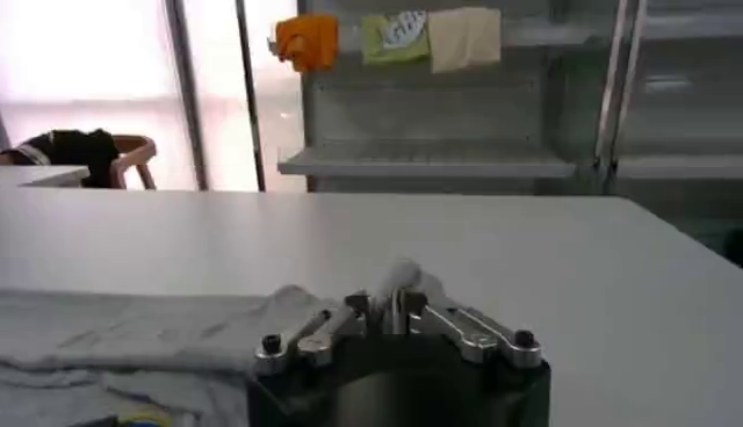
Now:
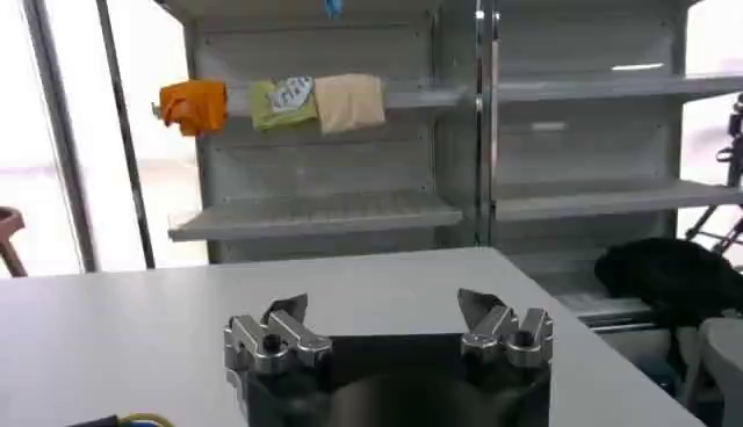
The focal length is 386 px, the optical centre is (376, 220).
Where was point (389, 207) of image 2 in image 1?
[492, 155]
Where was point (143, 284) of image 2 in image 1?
[273, 205]
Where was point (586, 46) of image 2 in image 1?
out of view
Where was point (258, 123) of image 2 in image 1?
[368, 60]
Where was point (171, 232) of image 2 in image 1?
[279, 165]
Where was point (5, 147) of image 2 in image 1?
[141, 82]
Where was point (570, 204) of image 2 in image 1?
[708, 165]
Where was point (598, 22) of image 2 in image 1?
out of view
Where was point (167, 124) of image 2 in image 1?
[282, 60]
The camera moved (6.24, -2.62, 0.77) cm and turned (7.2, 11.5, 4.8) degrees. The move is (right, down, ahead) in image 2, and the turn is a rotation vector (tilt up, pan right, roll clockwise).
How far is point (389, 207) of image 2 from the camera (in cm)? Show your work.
Match in image 1: (492, 155)
Lens distortion: small
With the camera's turn undone = (492, 155) rotated by (-7.2, -11.5, -4.8) degrees = (407, 200)
Shift in x = 407 - 389 = 18 px
Pixels from centre = 407 - 376 = 31 px
Depth = (focal length * move right - pixels from centre * move ahead) / shift = (386 * 6.24 - 31 * 0.77) / 18 = (2408.64 - 23.87) / 18 = 2384.77 / 18 = 132.5 cm
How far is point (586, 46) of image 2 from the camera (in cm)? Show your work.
Match in image 1: out of view, so can't triangulate
Estimated depth ~ 150.2 cm
